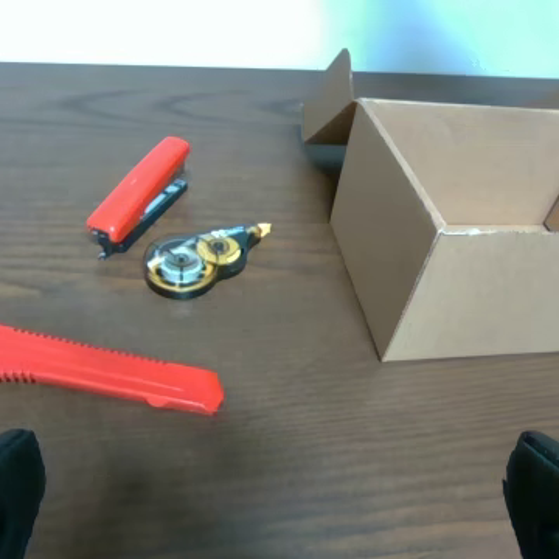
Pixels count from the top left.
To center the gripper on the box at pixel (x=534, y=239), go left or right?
right

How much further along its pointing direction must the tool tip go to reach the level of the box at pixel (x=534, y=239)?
152 millimeters

